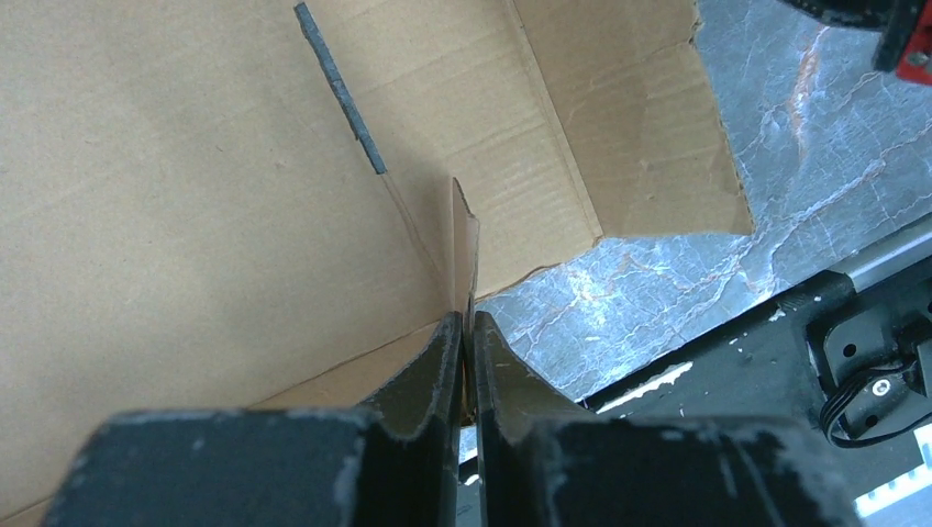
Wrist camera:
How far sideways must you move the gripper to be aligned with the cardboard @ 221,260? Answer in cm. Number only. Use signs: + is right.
-9

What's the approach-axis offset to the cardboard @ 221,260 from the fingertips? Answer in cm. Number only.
3

